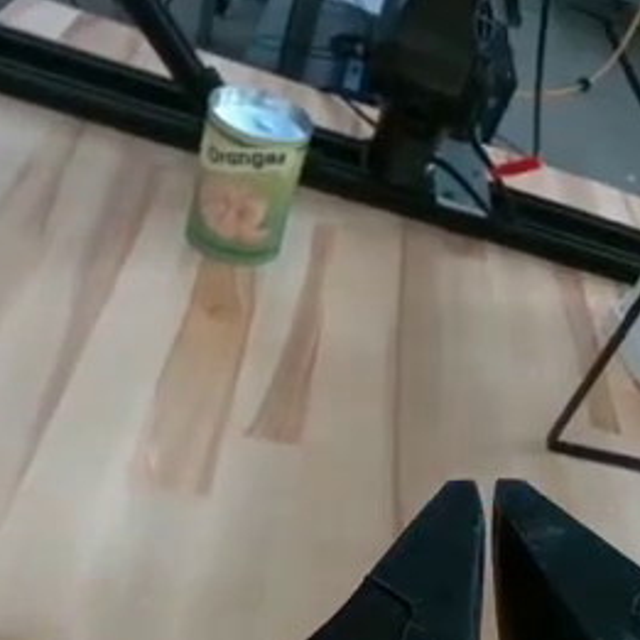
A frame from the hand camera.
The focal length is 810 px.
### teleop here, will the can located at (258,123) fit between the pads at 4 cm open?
No.

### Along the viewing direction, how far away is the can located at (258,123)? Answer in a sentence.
Relative to the camera, the can located at (258,123) sits at a depth of 50.1 cm.

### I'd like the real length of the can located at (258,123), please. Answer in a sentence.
Physically, the can located at (258,123) is about 11.2 cm in length.

